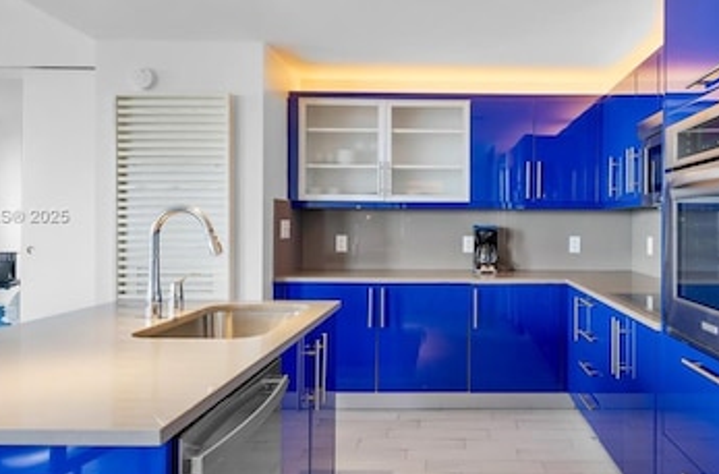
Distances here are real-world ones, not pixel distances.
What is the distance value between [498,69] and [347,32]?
1.21 m

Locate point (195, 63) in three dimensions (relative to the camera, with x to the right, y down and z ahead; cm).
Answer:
(-95, -105, 379)

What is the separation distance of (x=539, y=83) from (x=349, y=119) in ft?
4.68

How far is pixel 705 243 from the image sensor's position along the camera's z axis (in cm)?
161

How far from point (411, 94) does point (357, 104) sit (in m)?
0.39

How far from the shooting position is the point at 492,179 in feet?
13.5

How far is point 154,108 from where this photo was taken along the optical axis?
3836 millimetres

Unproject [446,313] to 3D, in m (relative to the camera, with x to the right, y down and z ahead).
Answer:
(0.60, 0.51, 3.95)

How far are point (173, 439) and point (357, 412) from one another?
3.01m

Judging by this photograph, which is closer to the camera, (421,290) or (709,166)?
(709,166)

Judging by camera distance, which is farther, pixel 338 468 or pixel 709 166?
pixel 338 468

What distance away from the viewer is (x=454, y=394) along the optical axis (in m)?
3.98

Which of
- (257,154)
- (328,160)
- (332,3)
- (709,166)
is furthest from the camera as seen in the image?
(328,160)

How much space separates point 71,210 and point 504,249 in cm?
300

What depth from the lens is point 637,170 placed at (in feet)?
10.1

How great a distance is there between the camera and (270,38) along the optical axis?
3647 millimetres

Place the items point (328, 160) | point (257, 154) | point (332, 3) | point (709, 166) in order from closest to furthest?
point (709, 166)
point (332, 3)
point (257, 154)
point (328, 160)

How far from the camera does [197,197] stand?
380 cm

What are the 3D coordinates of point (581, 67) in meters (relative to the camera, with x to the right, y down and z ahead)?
(1.52, -1.16, 3.86)

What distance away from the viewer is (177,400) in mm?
1247

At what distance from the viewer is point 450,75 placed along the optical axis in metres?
4.32

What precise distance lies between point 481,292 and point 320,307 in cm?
173
